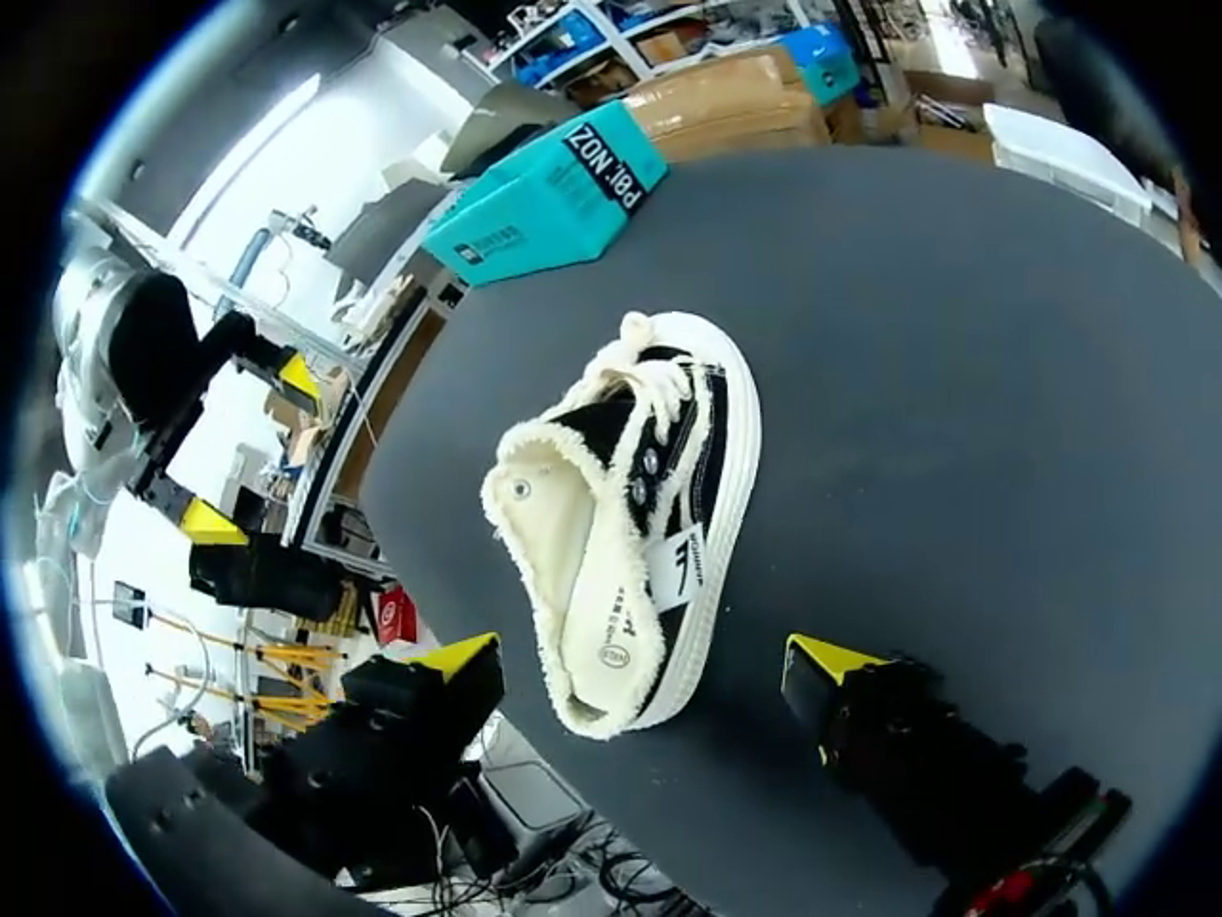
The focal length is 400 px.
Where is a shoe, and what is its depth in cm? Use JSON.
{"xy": [632, 516], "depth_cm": 16.1}
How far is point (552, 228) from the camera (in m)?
0.40
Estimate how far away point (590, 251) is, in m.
0.42
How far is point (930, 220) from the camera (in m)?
0.22
